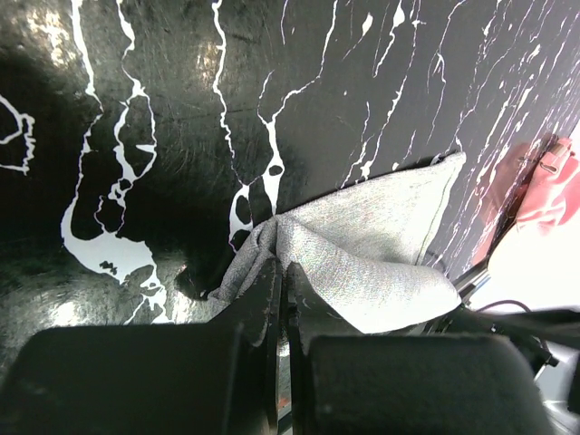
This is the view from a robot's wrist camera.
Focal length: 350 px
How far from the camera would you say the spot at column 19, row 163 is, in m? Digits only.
0.078
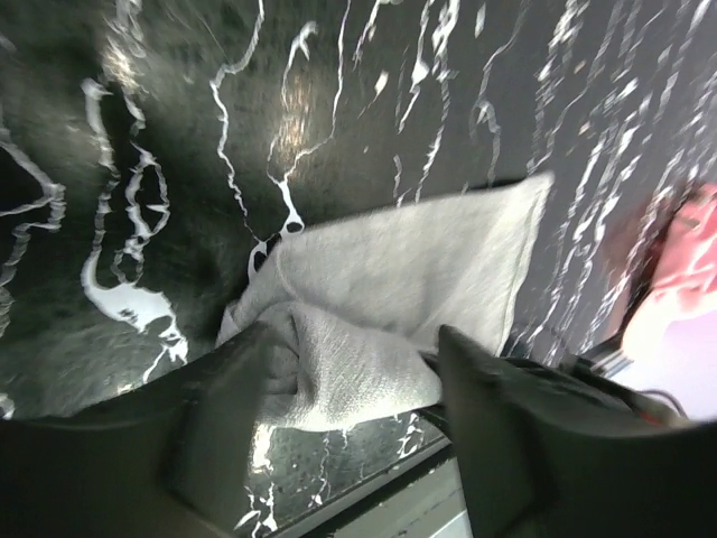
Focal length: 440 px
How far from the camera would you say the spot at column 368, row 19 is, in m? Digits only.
0.155
